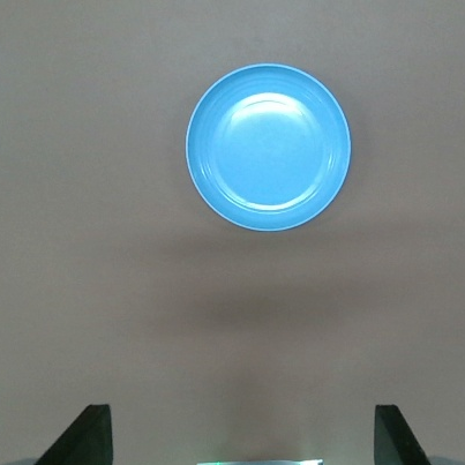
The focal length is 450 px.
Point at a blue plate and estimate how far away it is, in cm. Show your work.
Pixel: (267, 147)
Edge pixels: (189, 121), (347, 173)
Size in pixels = sqrt((347 - 189)^2 + (173 - 121)^2) = 166 px
Actual size ≈ 19.8 cm
Distance from the camera = focal length * actual size / size in pixels = 450 * 19.8 / 166 = 53.7 cm
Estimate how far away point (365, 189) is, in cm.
57.0
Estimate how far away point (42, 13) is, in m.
0.52
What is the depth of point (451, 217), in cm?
58.0
